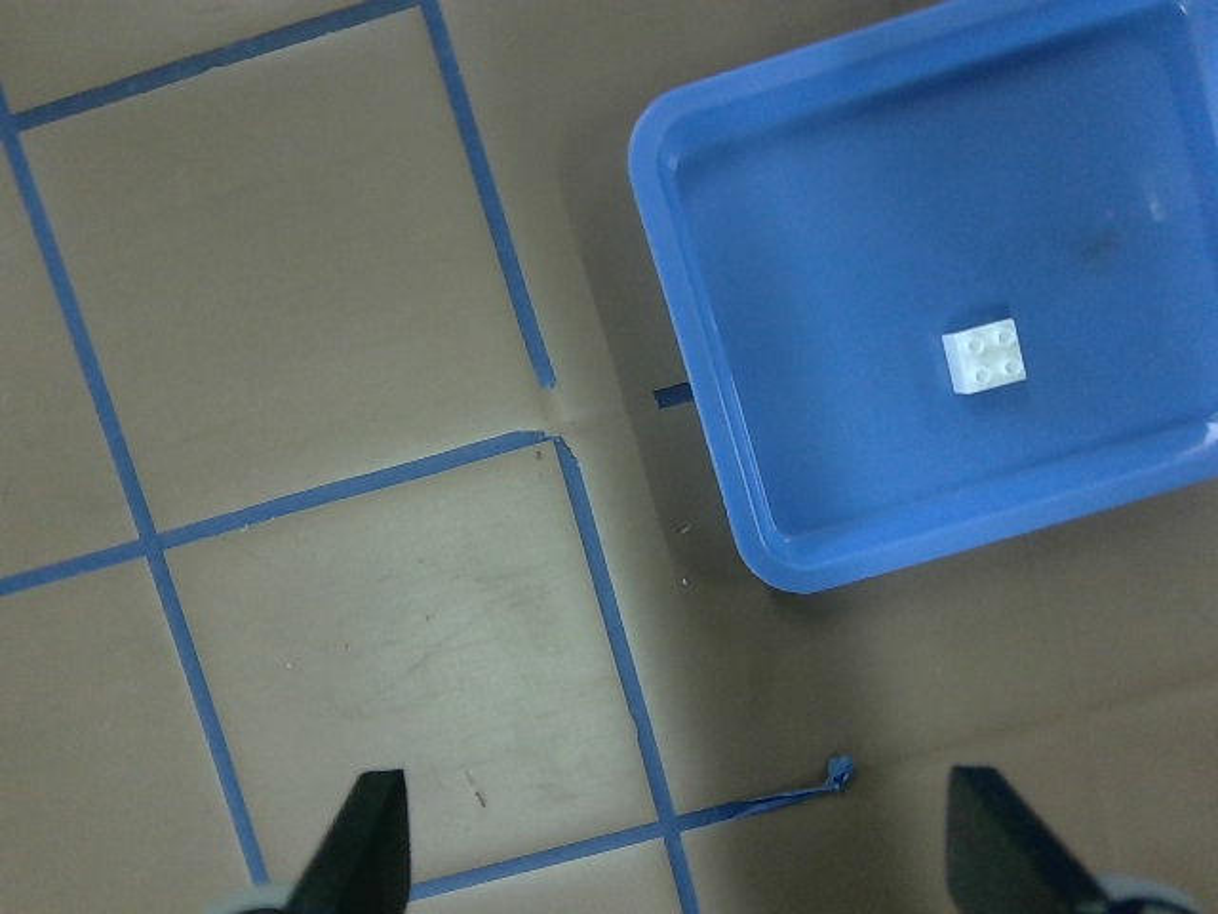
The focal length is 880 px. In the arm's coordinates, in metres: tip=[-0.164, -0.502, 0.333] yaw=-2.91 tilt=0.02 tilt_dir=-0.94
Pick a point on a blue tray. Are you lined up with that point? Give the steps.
Blue tray: at (885, 189)
Going straight down, the gripper lands at: (642, 511)
Offset right in the image ~ 0.133 m
Offset up in the image ~ 0.177 m
Image right, in the arm's axes = (cos(yaw), sin(yaw)) = (cos(-2.91), sin(-2.91)) = (-0.973, -0.230)
Image up, in the arm's axes = (-sin(yaw), cos(yaw)) = (0.230, -0.973)
Move = offset right * image right + offset up * image up = 0.133 * (-0.973, -0.230) + 0.177 * (0.230, -0.973) = (-0.089, -0.203) m
Target = tip + move = (-0.164, -0.502) + (-0.089, -0.203) = (-0.253, -0.705) m
Distance to move = sqrt((-0.089)**2 + (-0.203)**2) = 0.222 m
Lined up (within 0.02 m)? 0.222 >= 0.02, so no
